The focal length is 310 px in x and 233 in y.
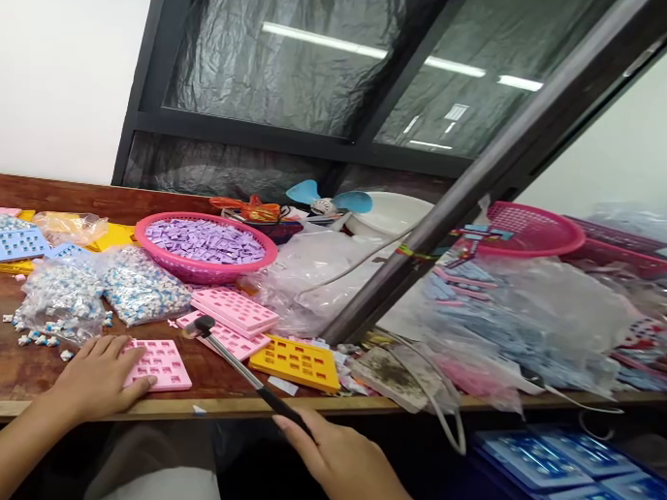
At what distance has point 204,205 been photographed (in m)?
0.95

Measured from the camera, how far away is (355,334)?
2.418ft

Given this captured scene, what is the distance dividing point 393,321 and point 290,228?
0.37 meters

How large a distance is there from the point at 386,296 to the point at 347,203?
497 mm

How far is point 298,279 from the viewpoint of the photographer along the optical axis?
27.35 inches

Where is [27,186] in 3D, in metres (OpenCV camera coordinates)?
(-0.733, -0.226, 0.571)

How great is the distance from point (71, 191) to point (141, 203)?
0.732 ft

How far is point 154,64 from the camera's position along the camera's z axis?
2.126ft

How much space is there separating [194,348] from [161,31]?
96.5 centimetres

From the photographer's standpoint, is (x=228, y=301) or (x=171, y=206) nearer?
(x=228, y=301)

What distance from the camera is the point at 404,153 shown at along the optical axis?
1367 millimetres

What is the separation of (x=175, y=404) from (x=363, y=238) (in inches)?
33.95

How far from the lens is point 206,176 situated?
100.7 centimetres

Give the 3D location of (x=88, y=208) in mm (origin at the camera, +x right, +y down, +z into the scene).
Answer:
(-634, -156, 728)

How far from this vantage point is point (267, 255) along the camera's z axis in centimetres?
77.6

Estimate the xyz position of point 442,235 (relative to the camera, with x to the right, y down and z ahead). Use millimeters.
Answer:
(138, -32, 630)

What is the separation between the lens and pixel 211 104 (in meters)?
0.89

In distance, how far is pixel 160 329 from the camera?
0.53 metres

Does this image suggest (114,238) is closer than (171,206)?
Yes

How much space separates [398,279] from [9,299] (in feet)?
2.22
